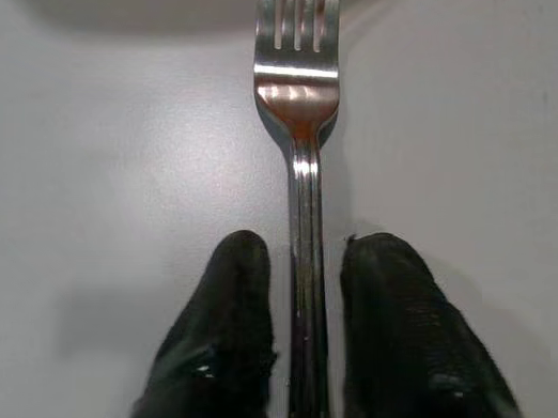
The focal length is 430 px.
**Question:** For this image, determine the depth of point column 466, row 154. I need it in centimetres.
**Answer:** Estimated at 12.1 centimetres.

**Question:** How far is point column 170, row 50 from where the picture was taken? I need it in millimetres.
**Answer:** Approximately 125 millimetres.

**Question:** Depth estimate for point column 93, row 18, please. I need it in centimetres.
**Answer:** Depth: 12.8 centimetres.

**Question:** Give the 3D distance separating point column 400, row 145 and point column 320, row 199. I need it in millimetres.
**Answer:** 30 millimetres

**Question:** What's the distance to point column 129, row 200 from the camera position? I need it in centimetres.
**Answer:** Point column 129, row 200 sits about 10.9 centimetres away.

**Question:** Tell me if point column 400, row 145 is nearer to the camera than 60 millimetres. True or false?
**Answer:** false

